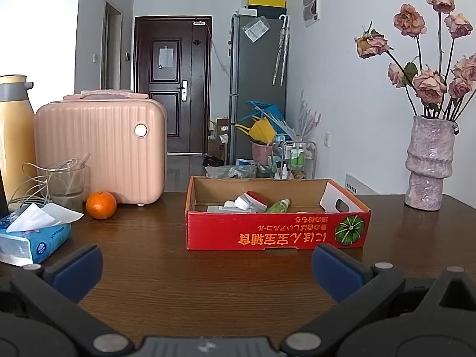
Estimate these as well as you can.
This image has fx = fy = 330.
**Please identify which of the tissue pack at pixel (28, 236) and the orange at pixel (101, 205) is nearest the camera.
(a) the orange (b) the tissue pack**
b

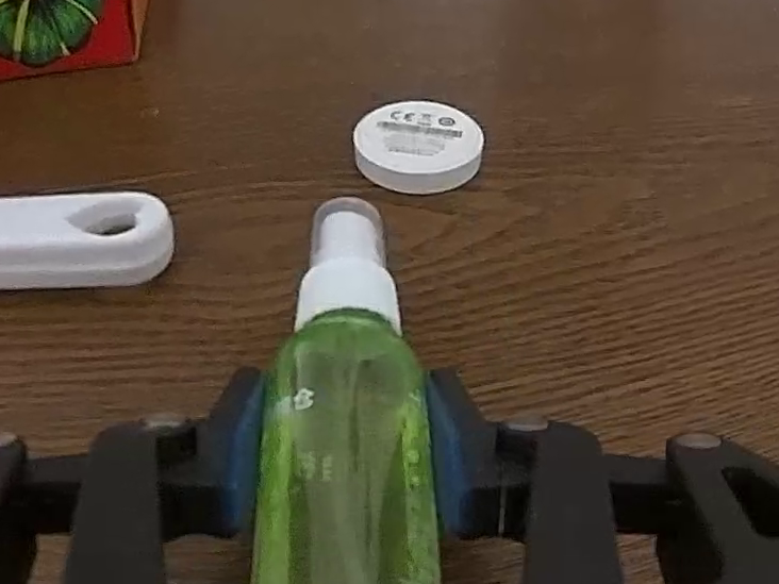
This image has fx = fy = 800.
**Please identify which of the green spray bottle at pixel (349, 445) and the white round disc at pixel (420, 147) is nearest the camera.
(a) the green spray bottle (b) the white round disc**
a

